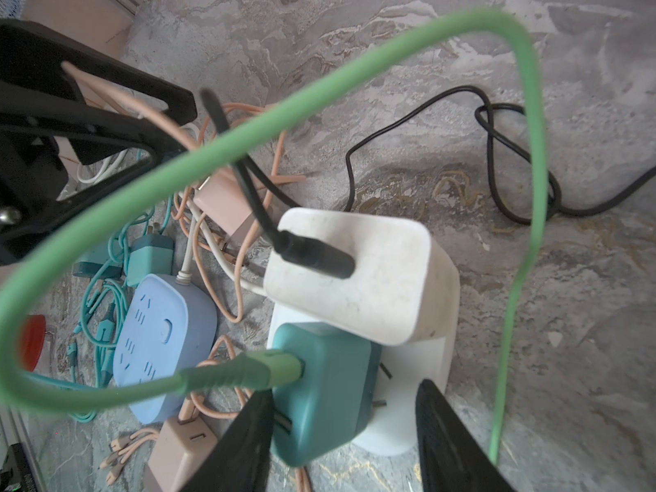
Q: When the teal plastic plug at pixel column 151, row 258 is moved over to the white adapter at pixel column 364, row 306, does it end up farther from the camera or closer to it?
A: Closer
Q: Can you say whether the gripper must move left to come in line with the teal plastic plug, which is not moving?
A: Yes
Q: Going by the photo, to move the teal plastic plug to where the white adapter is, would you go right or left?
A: Right
